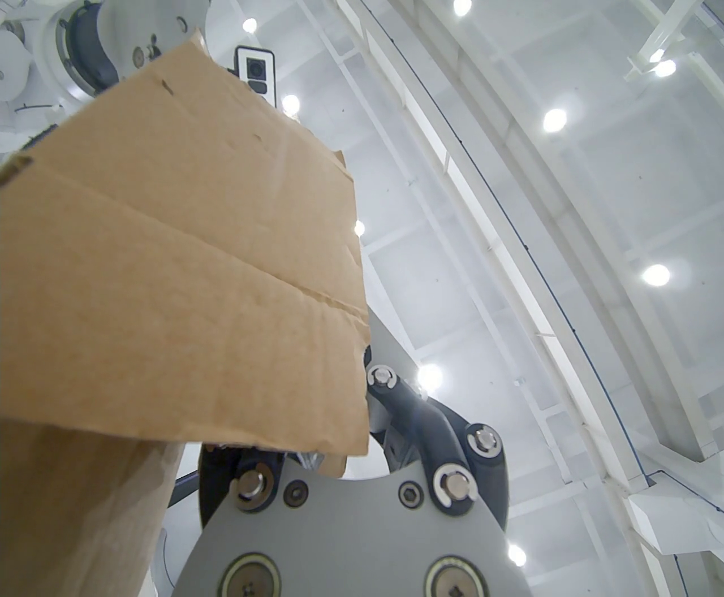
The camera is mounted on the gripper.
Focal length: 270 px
Give me the depth of the surface at (541,392). Reply in plain English.
4.56 m or so.
distance from camera to the surface at (621,245)? Reply in plain English.
It's roughly 3.90 m from the lens.
Tell me the distance from the camera to the surface at (404,178). Reply in plain English.
It's roughly 5.55 m from the lens.
Camera-to-surface at (626,422) range? Reply in plain English.
The surface at (626,422) sits about 3.89 m away.
The surface at (414,320) is it farther from camera than the surface at (524,221)?
yes
Compute the depth of the surface at (392,19) in camera coordinates. Reply in plain English.
The depth is 4.74 m.
Now find how far the surface at (541,392) is from the surface at (621,245). Reply in plain English.
My estimate is 2.67 m.
Compute the norm of the vector from the surface at (404,178) to the surface at (626,422). Reply in plain English.
Around 5.73 m.
